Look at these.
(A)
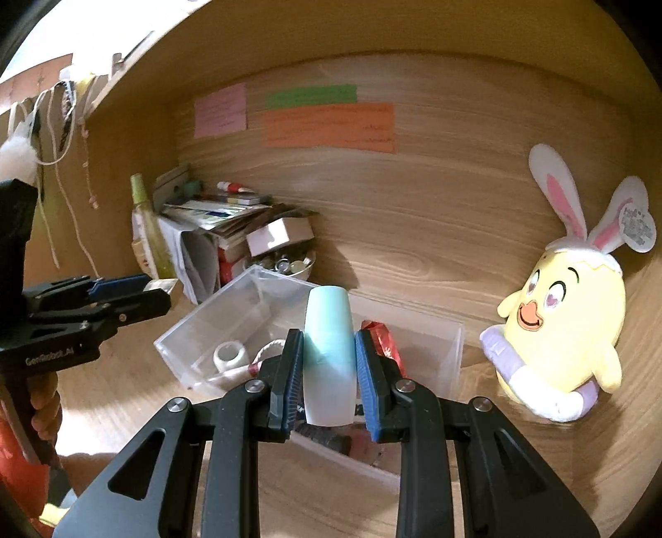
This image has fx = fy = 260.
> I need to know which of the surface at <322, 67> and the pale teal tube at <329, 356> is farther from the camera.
The surface at <322, 67>
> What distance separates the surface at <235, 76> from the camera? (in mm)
Approximately 297 millimeters
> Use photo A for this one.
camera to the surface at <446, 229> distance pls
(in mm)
Approximately 300 millimeters
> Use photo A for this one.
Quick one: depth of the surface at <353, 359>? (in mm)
Approximately 109 millimeters
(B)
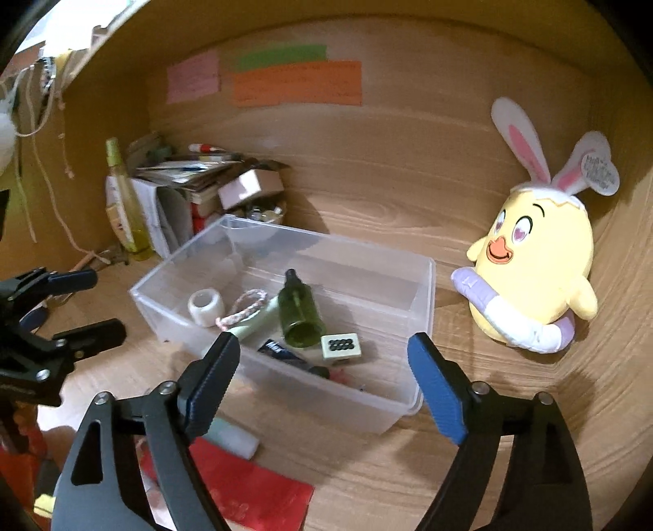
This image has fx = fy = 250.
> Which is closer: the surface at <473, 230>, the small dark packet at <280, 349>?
The small dark packet at <280, 349>
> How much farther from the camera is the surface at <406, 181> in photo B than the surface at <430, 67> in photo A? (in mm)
111 millimeters
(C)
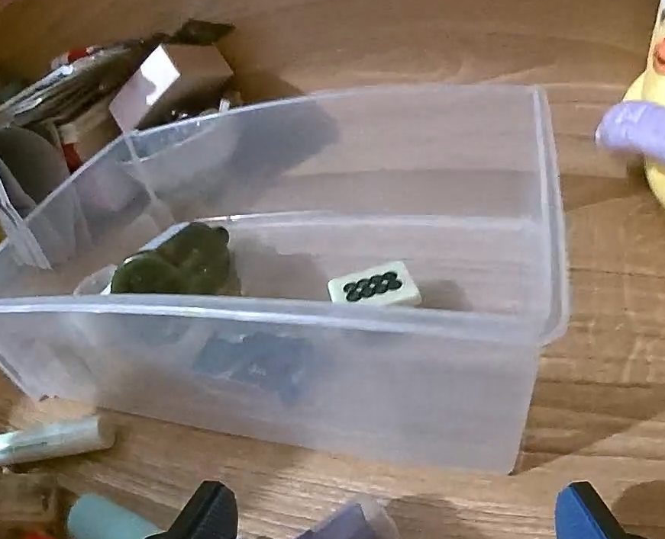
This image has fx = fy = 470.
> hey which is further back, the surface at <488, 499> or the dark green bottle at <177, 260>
The dark green bottle at <177, 260>
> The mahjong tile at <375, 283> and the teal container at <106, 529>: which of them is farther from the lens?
The mahjong tile
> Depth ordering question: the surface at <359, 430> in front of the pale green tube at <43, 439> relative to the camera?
Yes
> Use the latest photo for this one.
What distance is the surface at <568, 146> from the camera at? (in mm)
Approximately 303 millimeters
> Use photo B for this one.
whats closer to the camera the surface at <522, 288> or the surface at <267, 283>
The surface at <522, 288>
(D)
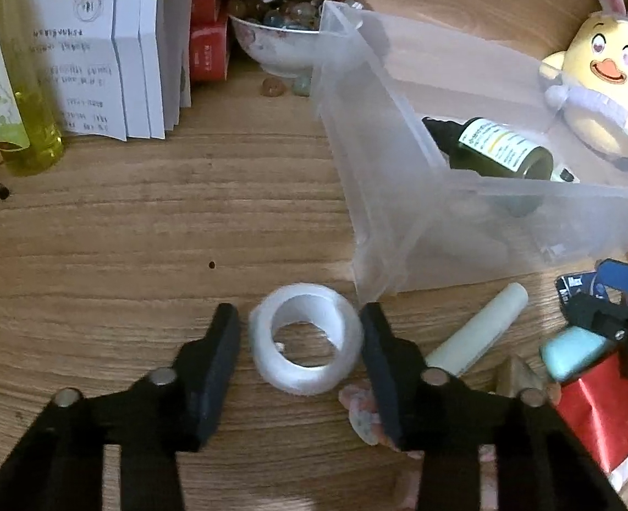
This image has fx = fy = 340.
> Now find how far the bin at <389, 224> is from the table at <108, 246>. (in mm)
Approximately 128 millimeters
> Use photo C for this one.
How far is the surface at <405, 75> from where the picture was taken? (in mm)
Approximately 331 millimeters
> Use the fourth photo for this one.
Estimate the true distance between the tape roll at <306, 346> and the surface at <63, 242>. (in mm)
Approximately 131 millimeters
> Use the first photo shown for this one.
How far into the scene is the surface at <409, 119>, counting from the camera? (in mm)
Approximately 253 millimeters
